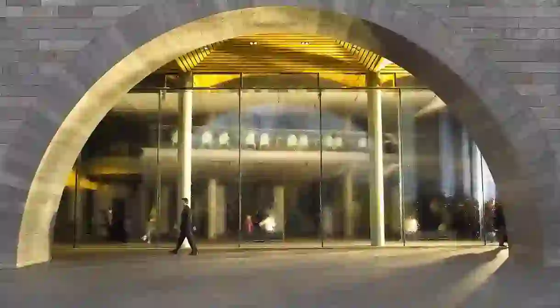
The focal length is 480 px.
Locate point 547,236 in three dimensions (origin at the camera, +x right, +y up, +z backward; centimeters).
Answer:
(487, -149, -881)

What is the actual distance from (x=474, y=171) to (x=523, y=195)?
9960 millimetres

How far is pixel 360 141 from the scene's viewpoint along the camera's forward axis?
18.1 metres

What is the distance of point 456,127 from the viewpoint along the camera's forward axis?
1905cm

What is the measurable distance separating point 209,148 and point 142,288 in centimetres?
1119

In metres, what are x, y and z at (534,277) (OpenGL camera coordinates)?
(4.09, -1.99, -7.80)

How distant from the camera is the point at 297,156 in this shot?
60.2 ft

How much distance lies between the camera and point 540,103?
9.25m

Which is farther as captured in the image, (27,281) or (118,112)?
(118,112)

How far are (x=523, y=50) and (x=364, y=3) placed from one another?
320 centimetres

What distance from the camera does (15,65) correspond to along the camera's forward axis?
9242 millimetres

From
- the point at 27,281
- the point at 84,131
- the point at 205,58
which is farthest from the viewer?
the point at 205,58

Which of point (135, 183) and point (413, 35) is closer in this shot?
point (413, 35)

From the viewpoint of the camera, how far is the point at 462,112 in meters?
10.2

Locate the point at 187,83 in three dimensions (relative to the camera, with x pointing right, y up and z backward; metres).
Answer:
(-3.31, 2.54, -17.44)

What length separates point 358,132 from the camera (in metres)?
18.1

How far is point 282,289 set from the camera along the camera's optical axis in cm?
689

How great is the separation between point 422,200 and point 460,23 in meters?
10.3

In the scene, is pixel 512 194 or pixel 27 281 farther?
pixel 512 194

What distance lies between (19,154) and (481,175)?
52.1ft

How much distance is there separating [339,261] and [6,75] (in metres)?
7.99

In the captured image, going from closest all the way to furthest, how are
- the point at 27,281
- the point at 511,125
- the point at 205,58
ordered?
the point at 27,281, the point at 511,125, the point at 205,58

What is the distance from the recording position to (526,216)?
30.2ft
